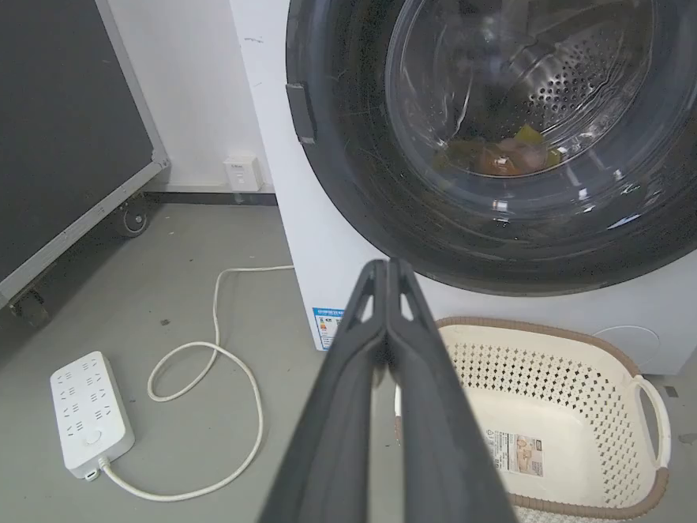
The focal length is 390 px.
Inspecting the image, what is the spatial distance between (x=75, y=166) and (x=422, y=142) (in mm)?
854

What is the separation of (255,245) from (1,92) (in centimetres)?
58.6

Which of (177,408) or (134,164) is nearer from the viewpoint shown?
(177,408)

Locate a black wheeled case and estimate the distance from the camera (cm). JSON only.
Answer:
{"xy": [8, 91], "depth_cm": 76.4}

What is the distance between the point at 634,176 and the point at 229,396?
27.44 inches

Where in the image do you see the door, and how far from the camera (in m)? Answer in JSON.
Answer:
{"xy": [569, 114], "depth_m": 0.395}

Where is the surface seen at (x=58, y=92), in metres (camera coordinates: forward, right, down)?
(0.862, -0.623, -0.365)

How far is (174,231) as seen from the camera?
1.20 metres

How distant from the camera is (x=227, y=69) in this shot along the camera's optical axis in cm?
100.1

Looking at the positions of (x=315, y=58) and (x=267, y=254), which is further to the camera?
(x=267, y=254)

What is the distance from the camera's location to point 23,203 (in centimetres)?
81.3

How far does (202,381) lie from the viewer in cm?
74.8

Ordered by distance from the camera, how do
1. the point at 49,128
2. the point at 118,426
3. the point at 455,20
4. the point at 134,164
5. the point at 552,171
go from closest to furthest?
1. the point at 455,20
2. the point at 552,171
3. the point at 118,426
4. the point at 49,128
5. the point at 134,164

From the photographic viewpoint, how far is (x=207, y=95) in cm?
106.3

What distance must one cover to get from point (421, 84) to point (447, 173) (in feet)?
0.37

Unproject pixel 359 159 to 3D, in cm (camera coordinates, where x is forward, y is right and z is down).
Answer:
(43.0, 1.3, -11.4)

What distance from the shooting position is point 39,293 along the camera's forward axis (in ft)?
3.28

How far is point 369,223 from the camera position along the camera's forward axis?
0.47 meters

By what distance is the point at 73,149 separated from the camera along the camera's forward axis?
91.7cm
